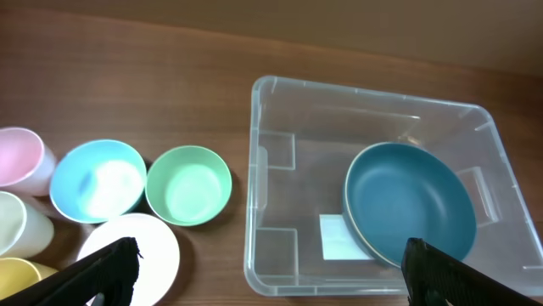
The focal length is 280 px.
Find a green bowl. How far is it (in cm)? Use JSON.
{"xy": [188, 184], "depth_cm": 43.5}
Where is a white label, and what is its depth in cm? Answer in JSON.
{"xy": [340, 236], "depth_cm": 44.3}
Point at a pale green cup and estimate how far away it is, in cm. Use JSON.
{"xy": [13, 225], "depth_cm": 35.3}
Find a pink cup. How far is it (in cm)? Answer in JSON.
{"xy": [17, 160], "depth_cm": 38.1}
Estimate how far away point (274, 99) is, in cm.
40.9
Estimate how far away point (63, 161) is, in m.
0.374
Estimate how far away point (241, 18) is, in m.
0.545
